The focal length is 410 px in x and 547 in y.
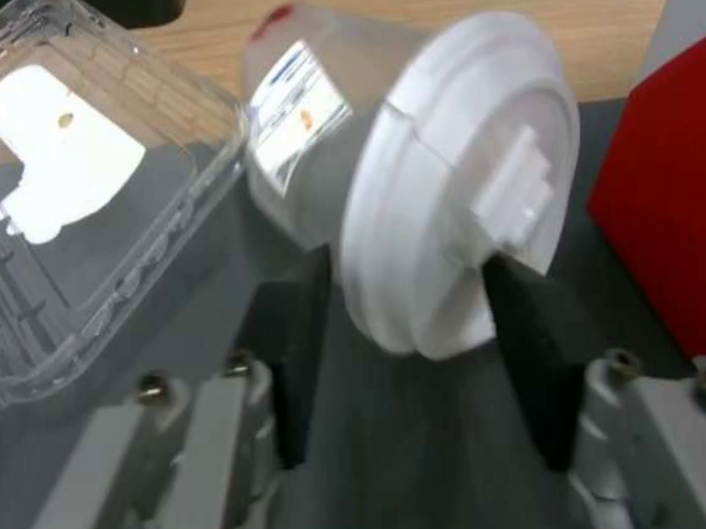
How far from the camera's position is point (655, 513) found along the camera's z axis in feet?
0.213

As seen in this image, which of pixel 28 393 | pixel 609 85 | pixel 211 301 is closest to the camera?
pixel 28 393

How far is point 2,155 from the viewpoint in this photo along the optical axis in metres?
0.203

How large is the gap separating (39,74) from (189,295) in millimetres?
141

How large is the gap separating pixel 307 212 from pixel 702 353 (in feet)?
0.483

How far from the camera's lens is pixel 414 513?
0.129m

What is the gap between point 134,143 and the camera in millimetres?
189

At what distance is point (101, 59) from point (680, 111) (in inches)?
10.42

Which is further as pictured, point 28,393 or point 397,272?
point 28,393

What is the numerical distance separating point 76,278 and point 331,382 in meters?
0.105

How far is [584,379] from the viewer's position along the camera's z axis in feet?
0.262

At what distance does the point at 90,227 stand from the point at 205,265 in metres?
0.046

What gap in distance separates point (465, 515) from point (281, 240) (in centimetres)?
11.6

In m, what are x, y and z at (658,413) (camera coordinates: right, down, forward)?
(0.051, 0.019, 0.065)

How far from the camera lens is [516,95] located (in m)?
0.106

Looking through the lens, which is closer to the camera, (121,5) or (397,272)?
(397,272)

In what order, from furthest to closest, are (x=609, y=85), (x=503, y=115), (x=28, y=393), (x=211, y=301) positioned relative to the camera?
(x=609, y=85) > (x=211, y=301) > (x=28, y=393) > (x=503, y=115)

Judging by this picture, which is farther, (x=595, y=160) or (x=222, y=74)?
(x=222, y=74)

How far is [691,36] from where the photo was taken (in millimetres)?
130

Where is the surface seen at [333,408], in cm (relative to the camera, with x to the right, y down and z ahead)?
(-0.7, 3.9, 14.8)

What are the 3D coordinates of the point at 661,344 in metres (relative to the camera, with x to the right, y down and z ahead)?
(0.123, 0.024, 0.156)

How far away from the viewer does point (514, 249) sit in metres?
0.115

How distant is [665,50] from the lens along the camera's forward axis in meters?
0.140
